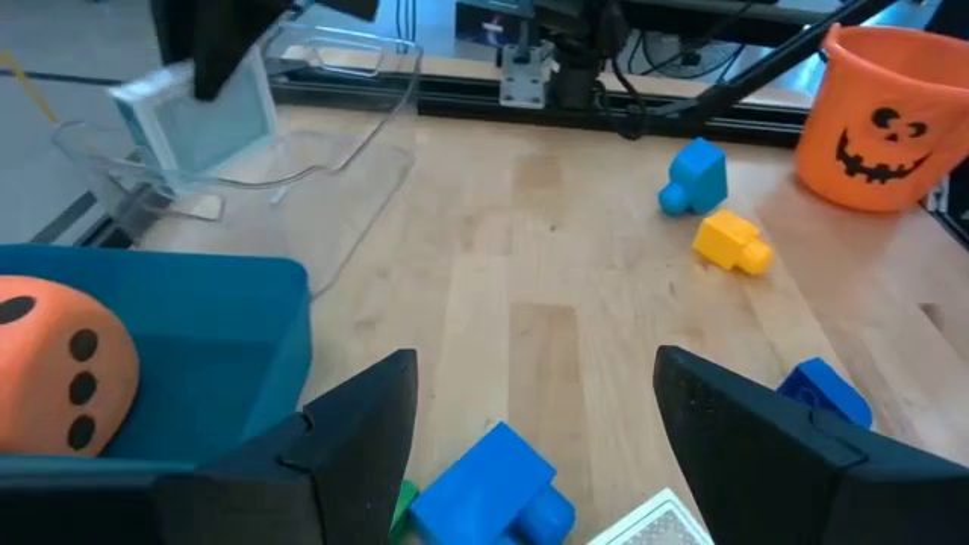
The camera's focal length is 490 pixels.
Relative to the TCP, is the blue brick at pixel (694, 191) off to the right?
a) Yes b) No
a

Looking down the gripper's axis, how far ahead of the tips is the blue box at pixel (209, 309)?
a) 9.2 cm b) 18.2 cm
b

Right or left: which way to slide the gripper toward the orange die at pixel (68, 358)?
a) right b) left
b

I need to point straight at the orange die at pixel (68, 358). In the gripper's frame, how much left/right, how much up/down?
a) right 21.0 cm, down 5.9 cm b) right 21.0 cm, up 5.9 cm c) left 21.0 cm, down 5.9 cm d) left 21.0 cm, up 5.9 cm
c

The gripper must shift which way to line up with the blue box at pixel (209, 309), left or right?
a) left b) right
a

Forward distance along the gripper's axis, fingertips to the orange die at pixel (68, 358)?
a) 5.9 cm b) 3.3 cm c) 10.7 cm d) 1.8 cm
c

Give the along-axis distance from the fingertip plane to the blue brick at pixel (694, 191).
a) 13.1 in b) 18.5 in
a

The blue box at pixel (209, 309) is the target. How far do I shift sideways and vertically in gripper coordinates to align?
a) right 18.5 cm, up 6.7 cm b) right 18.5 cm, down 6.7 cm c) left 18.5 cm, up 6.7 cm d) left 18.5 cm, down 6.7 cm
d

